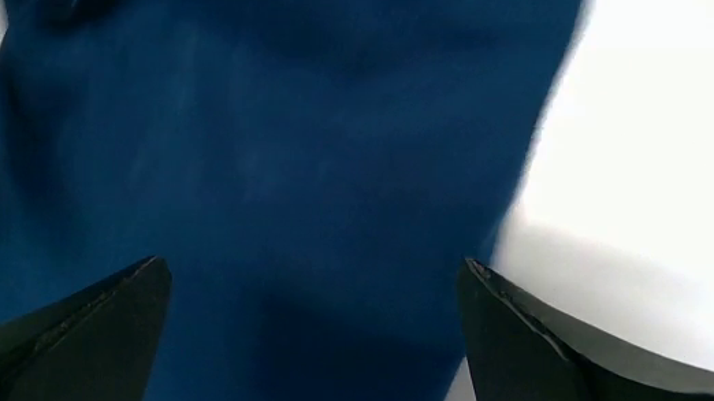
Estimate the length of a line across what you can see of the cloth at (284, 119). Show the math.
Real size: about 22.2 cm
Edge pixels: (8, 24), (512, 198)
Apparent size = sqrt((512 - 8)^2 + (198 - 24)^2) = 533 px
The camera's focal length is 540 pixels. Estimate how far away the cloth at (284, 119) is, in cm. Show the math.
Depth = focal length * real size / apparent size = 540 * 22.2 / 533 = 22.5 cm
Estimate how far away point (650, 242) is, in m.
0.18
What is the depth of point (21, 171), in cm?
23.6
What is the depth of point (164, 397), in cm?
23.1
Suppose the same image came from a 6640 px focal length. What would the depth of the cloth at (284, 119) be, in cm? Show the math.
Depth = focal length * real size / apparent size = 6640 * 22.2 / 533 = 276.6 cm
